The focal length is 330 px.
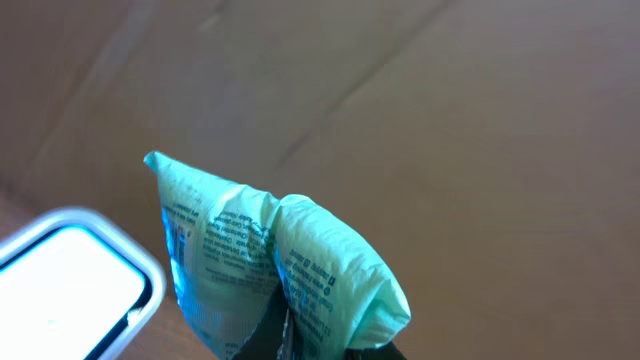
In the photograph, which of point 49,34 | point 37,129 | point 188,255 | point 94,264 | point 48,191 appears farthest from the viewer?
point 48,191

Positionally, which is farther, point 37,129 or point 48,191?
point 48,191

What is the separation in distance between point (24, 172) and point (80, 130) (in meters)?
0.068

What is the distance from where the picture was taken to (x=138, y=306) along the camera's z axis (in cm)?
19.5

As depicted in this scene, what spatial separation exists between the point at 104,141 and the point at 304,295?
0.243 m

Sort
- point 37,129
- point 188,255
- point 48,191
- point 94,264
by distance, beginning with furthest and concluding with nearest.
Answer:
point 48,191
point 37,129
point 94,264
point 188,255

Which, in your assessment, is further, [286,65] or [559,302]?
[559,302]

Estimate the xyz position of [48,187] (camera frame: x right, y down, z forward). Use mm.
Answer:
(-224, 8, 268)

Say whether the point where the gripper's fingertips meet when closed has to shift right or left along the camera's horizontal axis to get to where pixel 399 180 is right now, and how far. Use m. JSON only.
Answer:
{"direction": "right", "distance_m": 0.063}

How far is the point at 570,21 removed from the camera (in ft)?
0.654

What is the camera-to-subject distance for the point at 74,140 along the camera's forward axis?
0.249 meters

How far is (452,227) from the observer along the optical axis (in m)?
0.262

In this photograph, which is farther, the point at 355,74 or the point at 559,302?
the point at 559,302

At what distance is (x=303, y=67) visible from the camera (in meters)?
0.218

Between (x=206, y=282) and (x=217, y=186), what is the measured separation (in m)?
0.030

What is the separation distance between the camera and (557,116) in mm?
223

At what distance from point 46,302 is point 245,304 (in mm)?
149

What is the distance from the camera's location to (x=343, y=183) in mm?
251

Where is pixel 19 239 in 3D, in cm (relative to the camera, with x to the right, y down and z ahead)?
(-16.4, 3.4, 17.7)

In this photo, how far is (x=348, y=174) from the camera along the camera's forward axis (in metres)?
0.248

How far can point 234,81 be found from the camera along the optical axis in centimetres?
22.4

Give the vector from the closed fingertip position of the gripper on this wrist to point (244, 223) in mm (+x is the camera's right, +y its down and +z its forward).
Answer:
(-21, -22, -1)

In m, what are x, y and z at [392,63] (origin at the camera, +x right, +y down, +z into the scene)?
(0.050, -0.076, 0.214)

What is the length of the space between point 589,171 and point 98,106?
0.365 metres

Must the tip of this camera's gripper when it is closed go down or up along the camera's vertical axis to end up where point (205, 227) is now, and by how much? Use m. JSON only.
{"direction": "up", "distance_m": 0.020}

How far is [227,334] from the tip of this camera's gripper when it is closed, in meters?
0.033

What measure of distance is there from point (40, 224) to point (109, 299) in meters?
0.059
